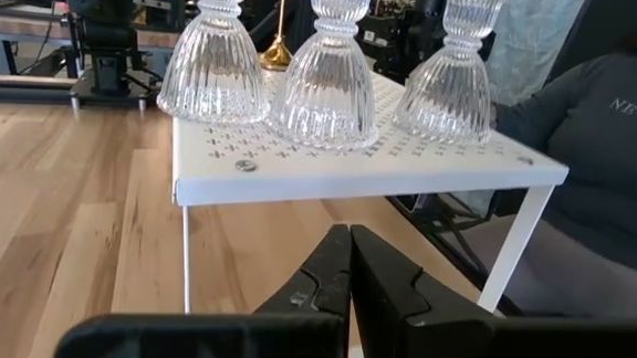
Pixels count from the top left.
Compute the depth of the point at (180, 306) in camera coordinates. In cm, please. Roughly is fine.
28 cm
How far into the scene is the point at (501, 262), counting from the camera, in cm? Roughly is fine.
26 cm
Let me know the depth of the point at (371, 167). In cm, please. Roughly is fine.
18 cm
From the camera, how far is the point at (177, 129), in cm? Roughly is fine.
19 cm
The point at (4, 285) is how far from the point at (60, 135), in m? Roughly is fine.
0.32 m
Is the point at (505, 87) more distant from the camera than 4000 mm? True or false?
false
